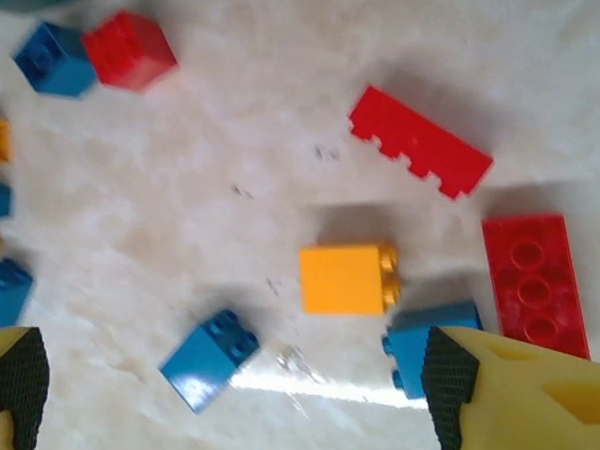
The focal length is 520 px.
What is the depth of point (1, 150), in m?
0.369
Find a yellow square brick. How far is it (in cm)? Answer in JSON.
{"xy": [346, 277], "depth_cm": 24.2}
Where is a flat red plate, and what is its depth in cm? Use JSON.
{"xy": [531, 264], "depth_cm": 22.0}
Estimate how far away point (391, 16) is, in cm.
26.4
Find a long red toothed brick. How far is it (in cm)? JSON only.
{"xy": [421, 140], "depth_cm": 22.9}
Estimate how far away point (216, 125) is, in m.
0.304
